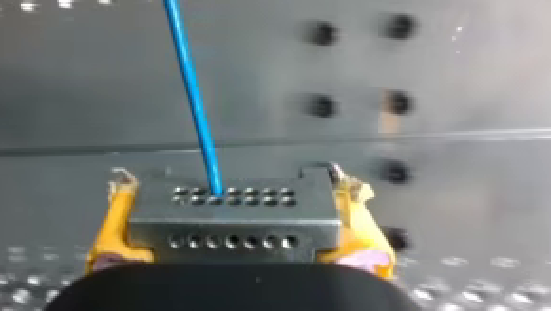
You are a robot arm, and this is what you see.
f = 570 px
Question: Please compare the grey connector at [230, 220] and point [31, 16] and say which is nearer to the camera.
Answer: the grey connector at [230, 220]

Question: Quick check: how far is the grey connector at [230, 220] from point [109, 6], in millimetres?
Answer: 187 millimetres

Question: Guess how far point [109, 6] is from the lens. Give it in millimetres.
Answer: 265 millimetres

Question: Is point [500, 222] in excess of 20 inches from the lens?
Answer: no

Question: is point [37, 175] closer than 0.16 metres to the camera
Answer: no

